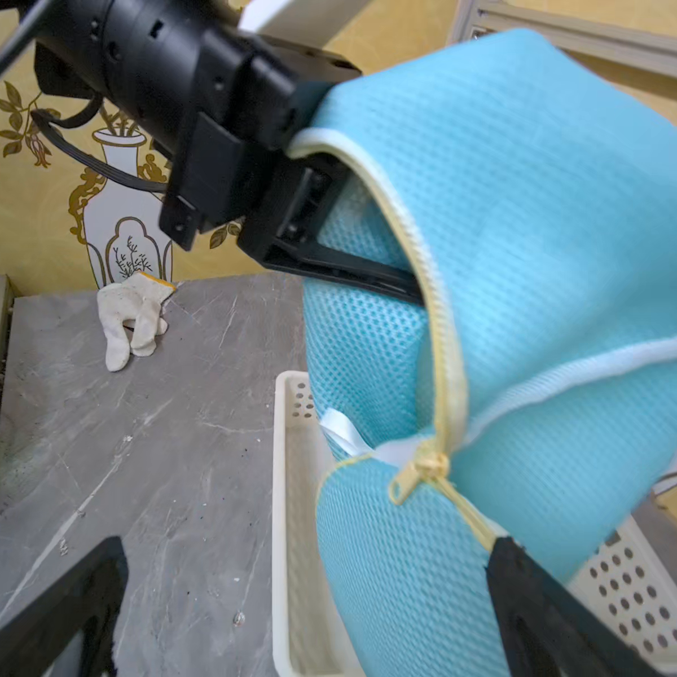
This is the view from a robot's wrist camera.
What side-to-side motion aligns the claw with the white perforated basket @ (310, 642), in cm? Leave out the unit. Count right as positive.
+0.6
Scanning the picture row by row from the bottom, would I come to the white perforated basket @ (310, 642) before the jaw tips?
Yes.
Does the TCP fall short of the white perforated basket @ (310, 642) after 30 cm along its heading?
No.
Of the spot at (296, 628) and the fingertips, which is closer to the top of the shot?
The fingertips.
